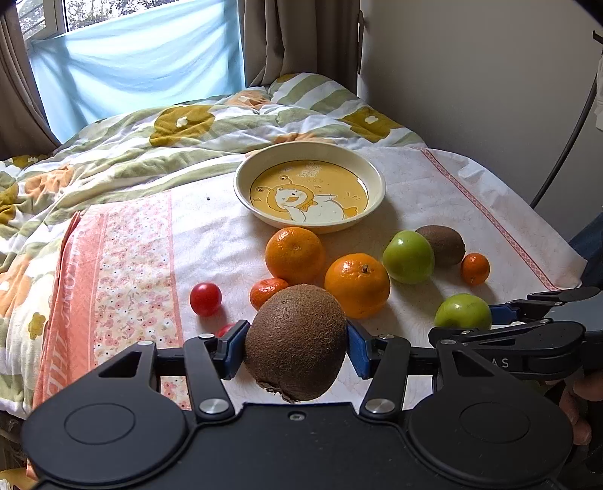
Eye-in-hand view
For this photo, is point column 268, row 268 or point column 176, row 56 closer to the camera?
Point column 268, row 268

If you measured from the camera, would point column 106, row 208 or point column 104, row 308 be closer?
Point column 104, row 308

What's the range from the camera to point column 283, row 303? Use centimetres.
~13.8 centimeters

